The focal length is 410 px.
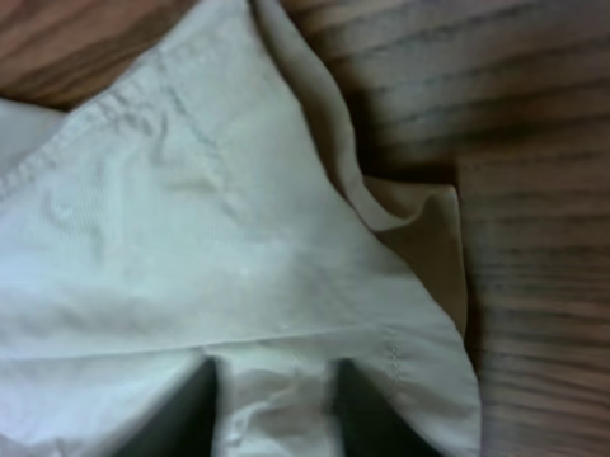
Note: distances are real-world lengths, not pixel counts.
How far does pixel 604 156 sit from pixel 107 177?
16.5cm

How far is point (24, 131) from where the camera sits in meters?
0.174

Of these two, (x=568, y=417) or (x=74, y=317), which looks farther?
(x=74, y=317)

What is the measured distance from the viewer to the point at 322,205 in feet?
0.448

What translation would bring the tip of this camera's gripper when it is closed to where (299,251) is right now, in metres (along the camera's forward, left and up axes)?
(0.050, -0.005, 0.026)

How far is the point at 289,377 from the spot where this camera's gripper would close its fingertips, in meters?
0.082

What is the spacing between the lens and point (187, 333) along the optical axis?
17.6 cm

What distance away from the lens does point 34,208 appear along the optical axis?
0.588 ft

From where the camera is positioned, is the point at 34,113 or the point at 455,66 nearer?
the point at 455,66

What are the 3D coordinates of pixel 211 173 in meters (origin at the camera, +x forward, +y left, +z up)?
(0.144, 0.033, 0.020)

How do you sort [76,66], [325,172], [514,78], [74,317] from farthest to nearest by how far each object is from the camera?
1. [74,317]
2. [76,66]
3. [325,172]
4. [514,78]

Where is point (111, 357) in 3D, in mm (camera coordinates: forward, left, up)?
(195, 95, -63)

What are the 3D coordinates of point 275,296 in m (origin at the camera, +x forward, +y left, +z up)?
(0.155, 0.012, -0.026)

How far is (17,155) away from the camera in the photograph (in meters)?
0.177

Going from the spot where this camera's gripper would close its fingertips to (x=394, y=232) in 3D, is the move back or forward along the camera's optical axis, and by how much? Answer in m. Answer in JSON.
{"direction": "forward", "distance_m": 0.040}

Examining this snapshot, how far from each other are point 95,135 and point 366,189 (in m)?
0.107

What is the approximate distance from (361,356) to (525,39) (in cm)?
11.4

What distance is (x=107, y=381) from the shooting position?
20.2cm

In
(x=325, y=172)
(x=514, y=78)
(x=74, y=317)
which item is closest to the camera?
(x=514, y=78)

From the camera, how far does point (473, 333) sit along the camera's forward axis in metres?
0.145

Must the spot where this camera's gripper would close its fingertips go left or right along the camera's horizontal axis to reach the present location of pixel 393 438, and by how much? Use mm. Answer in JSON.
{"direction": "right", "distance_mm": 20}

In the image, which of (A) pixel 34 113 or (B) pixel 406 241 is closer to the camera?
(B) pixel 406 241

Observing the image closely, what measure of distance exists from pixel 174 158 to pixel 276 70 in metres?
0.049

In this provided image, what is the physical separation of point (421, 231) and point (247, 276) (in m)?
0.065

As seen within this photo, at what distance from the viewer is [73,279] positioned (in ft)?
0.614

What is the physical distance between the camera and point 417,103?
123 mm

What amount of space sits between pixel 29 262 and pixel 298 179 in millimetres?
148
